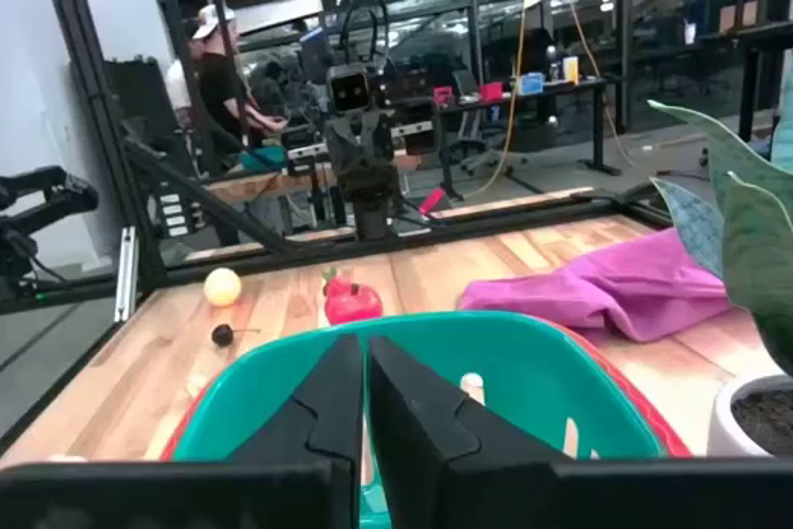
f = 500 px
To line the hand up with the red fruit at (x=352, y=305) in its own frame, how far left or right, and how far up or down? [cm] Right: 1.3 cm / down: 14.5 cm.
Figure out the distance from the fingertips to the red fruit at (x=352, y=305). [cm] 37.7 cm.
